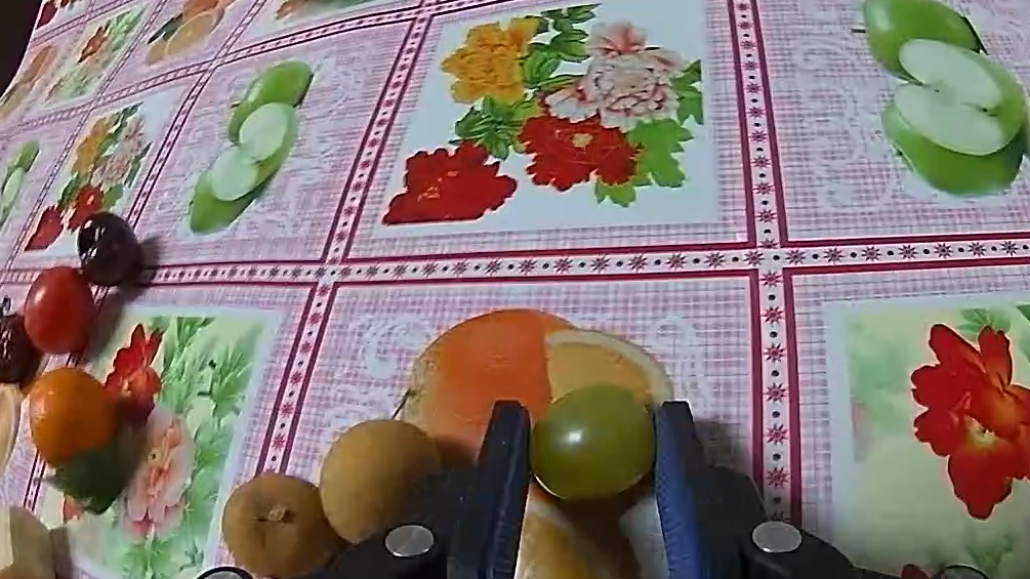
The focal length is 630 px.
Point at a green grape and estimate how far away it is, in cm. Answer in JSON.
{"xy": [589, 442], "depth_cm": 11.6}
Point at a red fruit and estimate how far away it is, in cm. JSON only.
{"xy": [59, 313], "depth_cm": 16.9}
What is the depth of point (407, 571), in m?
0.07
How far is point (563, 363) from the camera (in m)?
0.14
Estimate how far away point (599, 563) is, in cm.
11.6
